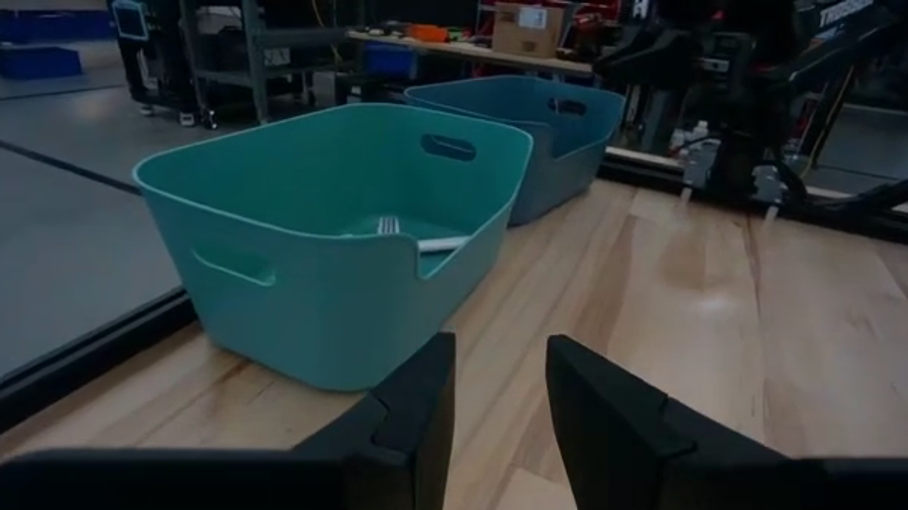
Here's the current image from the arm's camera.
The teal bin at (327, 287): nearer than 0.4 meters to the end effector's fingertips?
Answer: yes
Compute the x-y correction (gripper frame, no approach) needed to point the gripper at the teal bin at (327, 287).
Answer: left by 0.080 meters, down by 0.034 meters
